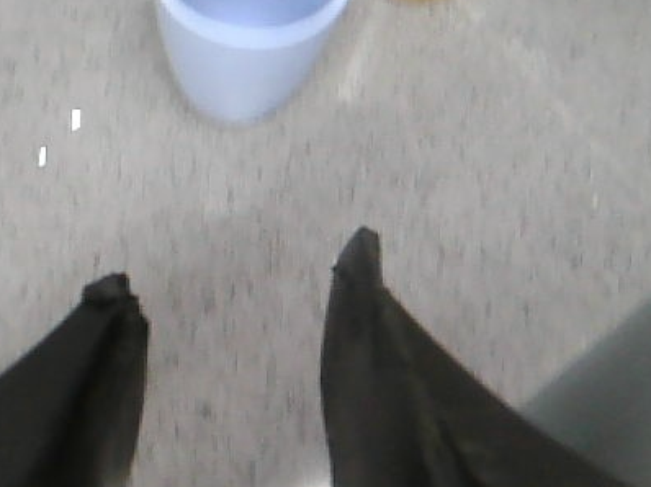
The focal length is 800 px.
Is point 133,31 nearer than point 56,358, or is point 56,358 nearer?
point 56,358

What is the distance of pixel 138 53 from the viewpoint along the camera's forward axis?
0.388 m

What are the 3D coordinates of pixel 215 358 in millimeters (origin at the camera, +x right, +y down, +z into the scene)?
(-48, 49, 350)

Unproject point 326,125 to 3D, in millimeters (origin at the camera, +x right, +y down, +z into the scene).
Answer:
(1, -58, 393)

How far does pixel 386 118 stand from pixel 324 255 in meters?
0.079

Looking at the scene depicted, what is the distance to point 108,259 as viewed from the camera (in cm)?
35.5

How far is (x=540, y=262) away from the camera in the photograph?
0.389m

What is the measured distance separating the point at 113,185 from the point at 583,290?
22.2cm

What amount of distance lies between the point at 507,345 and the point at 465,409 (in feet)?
0.974

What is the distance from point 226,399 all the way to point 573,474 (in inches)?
11.04

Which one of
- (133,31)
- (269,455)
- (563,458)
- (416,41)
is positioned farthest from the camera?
(416,41)

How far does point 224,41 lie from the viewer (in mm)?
281

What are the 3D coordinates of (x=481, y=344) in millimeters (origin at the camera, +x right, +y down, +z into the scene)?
(69, 44, 373)

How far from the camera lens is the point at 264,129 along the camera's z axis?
15.20 inches

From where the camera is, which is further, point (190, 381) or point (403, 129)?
point (403, 129)

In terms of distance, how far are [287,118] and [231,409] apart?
139 millimetres

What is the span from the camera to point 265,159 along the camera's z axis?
1.253ft

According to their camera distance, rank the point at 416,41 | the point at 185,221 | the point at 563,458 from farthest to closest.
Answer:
the point at 416,41 > the point at 185,221 > the point at 563,458

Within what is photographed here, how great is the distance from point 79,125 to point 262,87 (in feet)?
0.333

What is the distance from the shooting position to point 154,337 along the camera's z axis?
0.348 meters

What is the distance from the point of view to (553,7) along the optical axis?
43.6cm

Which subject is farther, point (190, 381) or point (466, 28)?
point (466, 28)

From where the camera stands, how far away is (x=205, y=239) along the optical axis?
365 mm
